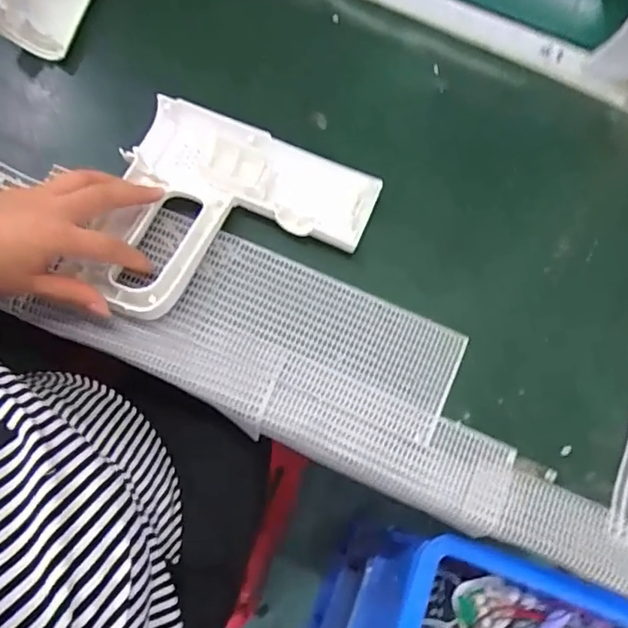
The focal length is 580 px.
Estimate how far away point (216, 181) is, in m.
0.455
